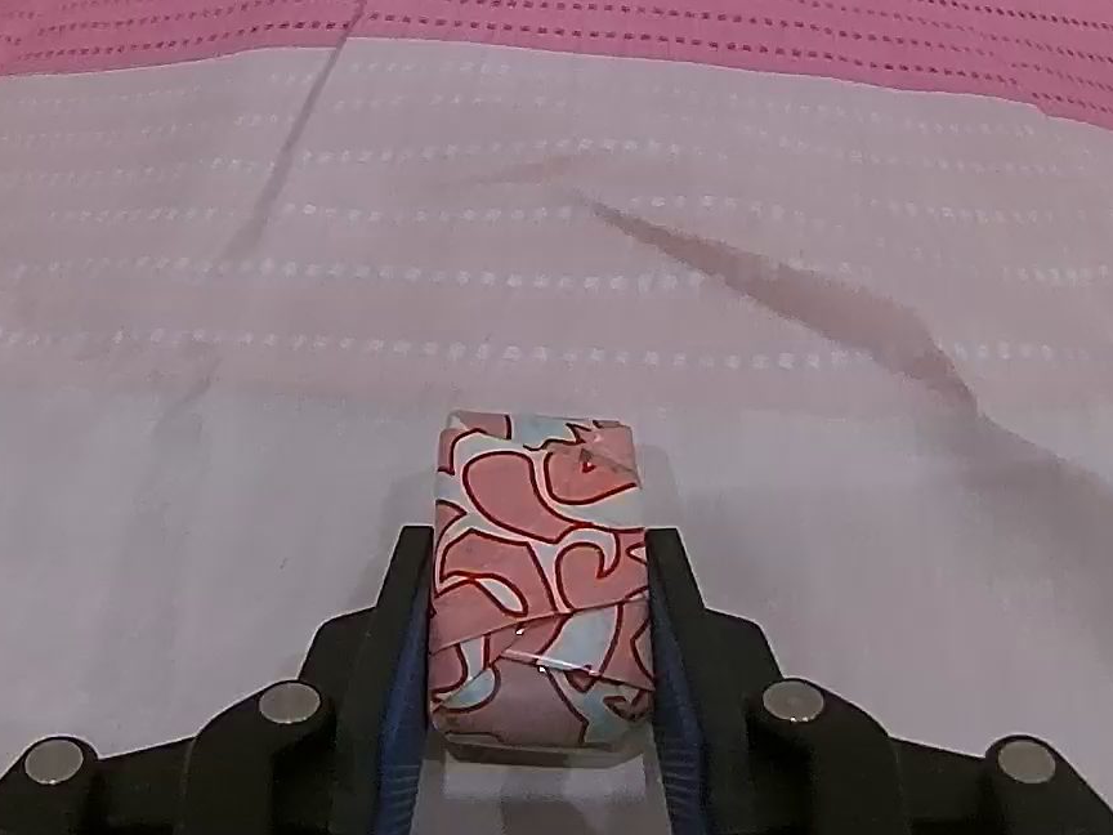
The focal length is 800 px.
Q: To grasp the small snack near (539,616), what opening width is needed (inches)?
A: About 1.1 inches.
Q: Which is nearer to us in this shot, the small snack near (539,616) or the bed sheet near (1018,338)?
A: The small snack, it seems.
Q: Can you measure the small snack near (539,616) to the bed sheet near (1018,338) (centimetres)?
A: I get 13.0 centimetres.
